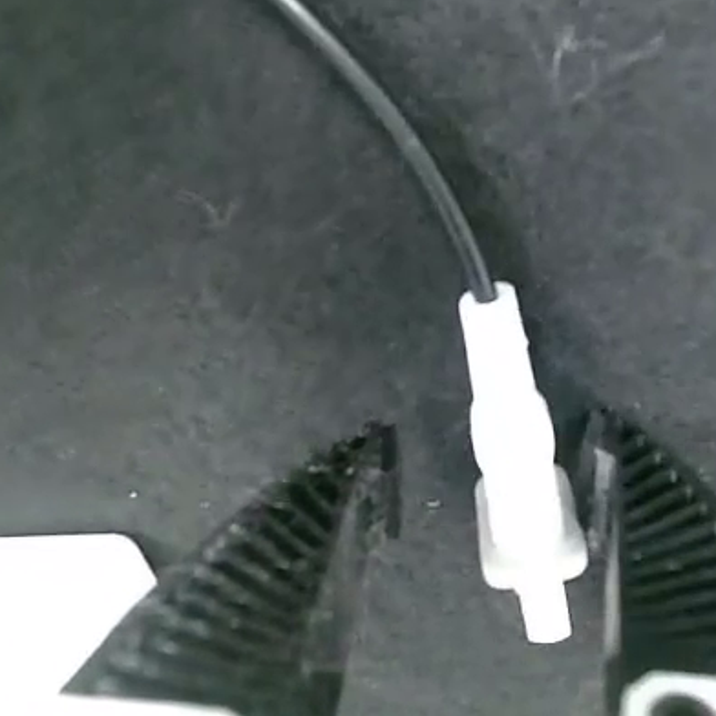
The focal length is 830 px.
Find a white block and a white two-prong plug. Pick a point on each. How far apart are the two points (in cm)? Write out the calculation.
White block: at (10, 590), depth ≈ 16.3 cm
White two-prong plug: at (521, 463), depth ≈ 11.4 cm
Gap in the image plane ≈ 10.2 cm
Depth gap = 16.3 − 11.4 = 4.9 cm
Distance = √(gap in the image plane² + depth gap²) = √(10.2² + 4.9²) = 11.3 cm
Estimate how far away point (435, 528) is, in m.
0.140
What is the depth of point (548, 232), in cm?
10.8
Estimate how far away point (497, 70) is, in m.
0.097
